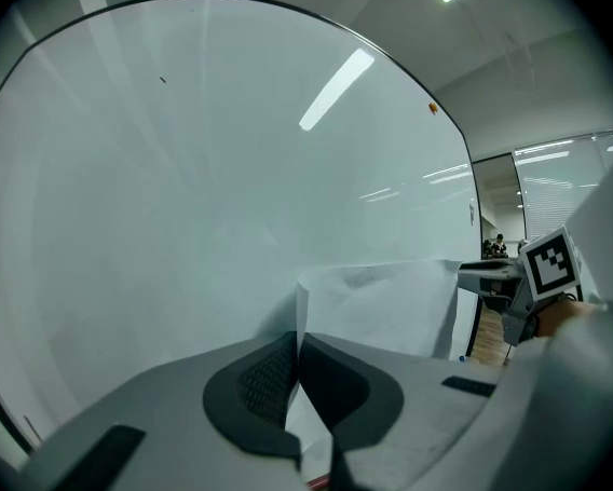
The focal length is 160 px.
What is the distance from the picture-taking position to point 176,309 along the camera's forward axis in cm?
7.7

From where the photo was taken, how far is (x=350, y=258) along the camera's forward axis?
0.134 meters

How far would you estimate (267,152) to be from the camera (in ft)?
0.343

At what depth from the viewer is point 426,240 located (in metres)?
0.194

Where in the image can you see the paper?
(384,307)

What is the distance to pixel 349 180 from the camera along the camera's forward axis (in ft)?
0.444

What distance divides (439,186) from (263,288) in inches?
12.26

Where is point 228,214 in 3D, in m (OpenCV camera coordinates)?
(-0.048, -0.020, 0.093)

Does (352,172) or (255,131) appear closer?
(255,131)

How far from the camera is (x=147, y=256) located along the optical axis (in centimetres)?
7.1

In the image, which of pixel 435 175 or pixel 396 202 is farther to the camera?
pixel 435 175

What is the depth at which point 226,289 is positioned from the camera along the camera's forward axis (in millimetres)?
91

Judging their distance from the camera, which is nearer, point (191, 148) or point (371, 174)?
point (191, 148)

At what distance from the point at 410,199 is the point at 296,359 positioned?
0.679ft

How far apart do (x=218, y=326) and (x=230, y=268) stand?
0.039 metres

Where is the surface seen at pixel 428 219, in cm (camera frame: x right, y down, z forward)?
(17.1, -3.8, 19.9)

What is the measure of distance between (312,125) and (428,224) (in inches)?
7.68

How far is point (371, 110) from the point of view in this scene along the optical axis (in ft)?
0.520
